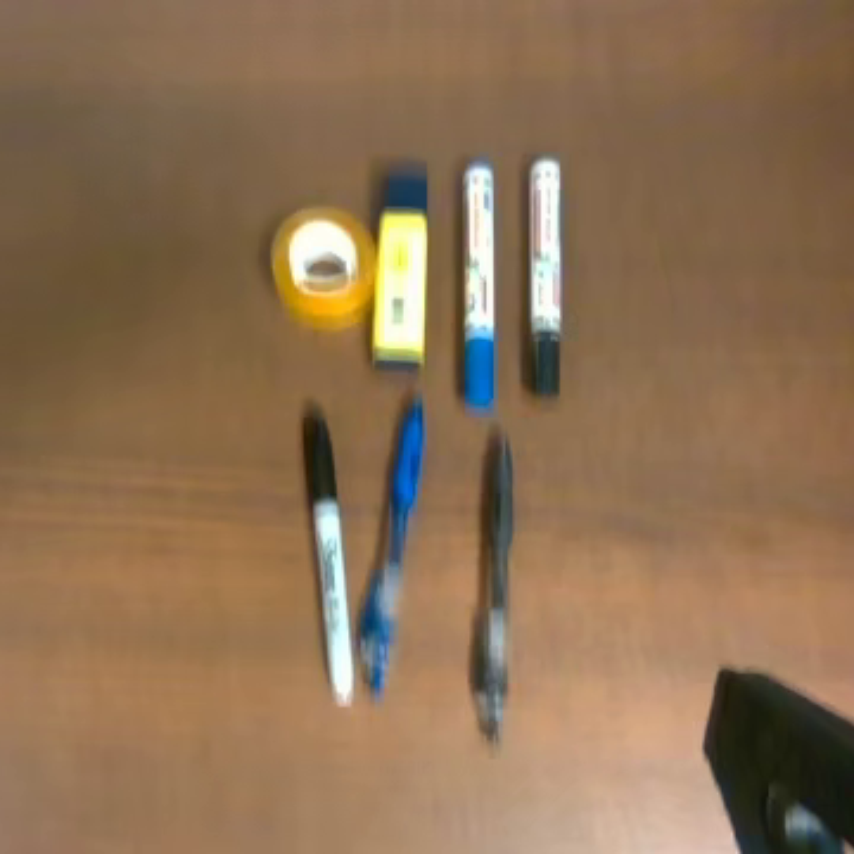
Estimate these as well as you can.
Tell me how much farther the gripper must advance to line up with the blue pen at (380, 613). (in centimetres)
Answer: About 21.8 centimetres.
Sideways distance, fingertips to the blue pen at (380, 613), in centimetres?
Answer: 1.5 centimetres to the right.
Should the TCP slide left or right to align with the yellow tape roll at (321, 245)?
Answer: Left.
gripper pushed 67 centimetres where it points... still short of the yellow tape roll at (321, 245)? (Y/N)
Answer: N.
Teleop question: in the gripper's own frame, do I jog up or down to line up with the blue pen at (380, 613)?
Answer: Down.
